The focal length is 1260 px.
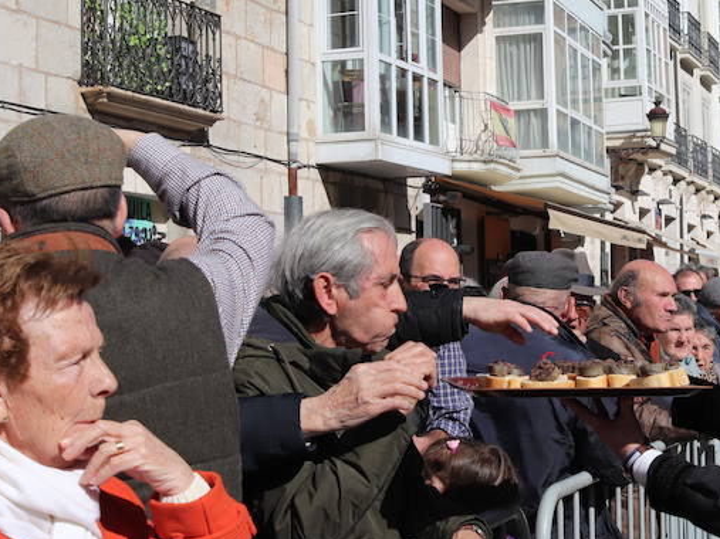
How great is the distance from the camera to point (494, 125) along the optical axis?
70.2 feet

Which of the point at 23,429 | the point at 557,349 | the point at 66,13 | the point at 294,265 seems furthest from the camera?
the point at 66,13

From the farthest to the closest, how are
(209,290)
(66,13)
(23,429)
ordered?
(66,13) > (209,290) > (23,429)

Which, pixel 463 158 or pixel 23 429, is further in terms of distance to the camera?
pixel 463 158

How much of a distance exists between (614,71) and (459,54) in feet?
23.2

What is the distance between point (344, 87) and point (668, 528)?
12.7m

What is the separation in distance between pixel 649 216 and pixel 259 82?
17.8 metres

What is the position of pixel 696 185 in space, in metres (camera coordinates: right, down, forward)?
(9.76, -2.44, 35.79)

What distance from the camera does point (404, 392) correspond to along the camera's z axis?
2.77m

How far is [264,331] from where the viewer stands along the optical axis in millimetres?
3410

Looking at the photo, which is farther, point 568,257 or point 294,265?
point 568,257

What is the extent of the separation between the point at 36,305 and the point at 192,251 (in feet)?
2.66

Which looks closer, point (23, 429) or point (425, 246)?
point (23, 429)

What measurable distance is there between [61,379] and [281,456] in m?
0.69

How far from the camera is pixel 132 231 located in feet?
43.6

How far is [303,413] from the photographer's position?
2.79 m

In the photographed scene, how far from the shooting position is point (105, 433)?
84.3 inches

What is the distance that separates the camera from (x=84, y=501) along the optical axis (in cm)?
215

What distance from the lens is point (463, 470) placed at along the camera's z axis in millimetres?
3375

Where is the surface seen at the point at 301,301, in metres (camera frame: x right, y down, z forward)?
(-0.16, 0.09, 3.57)

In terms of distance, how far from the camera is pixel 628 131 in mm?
27927

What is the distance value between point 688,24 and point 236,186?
32.3 metres

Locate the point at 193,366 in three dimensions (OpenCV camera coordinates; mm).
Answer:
(-335, 196, 2596)
